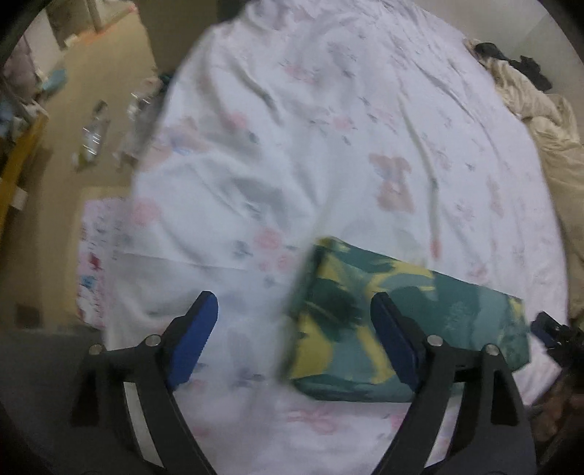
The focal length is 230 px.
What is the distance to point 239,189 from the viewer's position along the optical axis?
147mm

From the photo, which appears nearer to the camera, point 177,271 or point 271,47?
point 177,271

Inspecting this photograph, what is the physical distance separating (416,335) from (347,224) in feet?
0.346

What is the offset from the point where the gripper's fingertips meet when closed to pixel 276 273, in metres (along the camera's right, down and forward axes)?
(-0.011, -0.010, 0.015)

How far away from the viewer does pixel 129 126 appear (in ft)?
1.825

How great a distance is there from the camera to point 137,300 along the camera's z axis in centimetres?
10.9

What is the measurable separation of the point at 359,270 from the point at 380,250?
4.4 cm

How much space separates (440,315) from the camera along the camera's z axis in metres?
0.124

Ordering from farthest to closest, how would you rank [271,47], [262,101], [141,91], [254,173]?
[141,91] → [271,47] → [262,101] → [254,173]

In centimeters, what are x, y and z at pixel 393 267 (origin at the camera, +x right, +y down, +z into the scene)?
(6.8, 2.2, 14.0)

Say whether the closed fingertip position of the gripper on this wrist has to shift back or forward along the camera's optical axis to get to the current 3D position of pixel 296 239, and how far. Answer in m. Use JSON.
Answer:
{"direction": "forward", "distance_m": 0.024}

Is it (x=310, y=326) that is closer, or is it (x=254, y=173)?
(x=310, y=326)

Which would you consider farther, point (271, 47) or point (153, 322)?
point (271, 47)

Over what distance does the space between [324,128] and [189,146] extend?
11.7 cm

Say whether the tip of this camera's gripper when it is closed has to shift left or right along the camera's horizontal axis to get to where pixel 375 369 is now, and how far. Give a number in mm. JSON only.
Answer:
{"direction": "right", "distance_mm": 50}

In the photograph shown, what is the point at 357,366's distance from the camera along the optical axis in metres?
0.114

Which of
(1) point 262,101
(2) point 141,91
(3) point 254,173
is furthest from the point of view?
(2) point 141,91

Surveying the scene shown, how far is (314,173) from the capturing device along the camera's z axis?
17.2cm

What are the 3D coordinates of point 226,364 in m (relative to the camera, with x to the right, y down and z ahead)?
(-0.042, 0.081, 0.119)

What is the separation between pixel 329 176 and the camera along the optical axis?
174 mm

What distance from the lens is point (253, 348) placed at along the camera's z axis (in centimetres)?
13.0

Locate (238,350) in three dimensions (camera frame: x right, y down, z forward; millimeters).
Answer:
(-35, 73, 126)

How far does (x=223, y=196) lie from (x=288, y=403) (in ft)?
0.481

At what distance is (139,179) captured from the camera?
0.399ft

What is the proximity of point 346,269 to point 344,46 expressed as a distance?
32.4 centimetres

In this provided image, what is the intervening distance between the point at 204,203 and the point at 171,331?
8.5cm

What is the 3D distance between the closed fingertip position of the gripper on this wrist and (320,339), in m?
0.033
